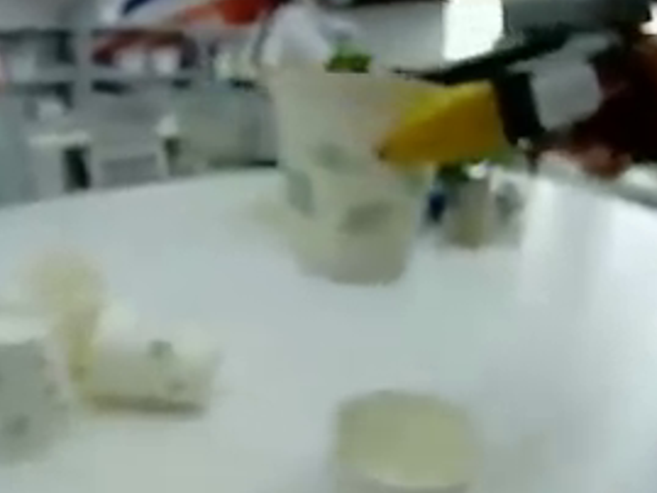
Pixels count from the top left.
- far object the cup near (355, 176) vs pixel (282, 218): pixel (282, 218)
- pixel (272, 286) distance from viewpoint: 61.3cm
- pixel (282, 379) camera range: 41.3cm
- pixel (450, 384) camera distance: 42.8cm
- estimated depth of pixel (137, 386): 33.0cm
